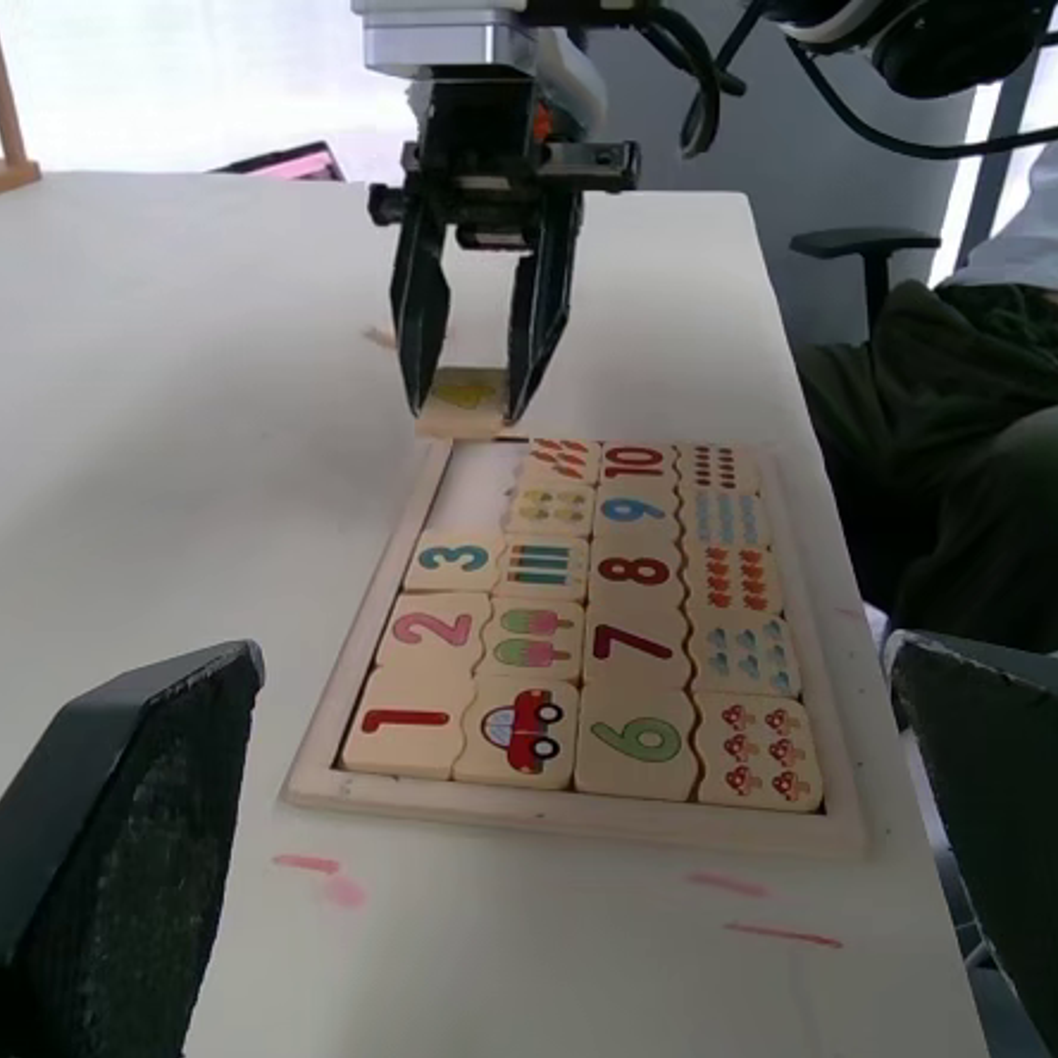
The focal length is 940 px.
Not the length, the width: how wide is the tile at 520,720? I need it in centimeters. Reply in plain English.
About 2.7 cm.
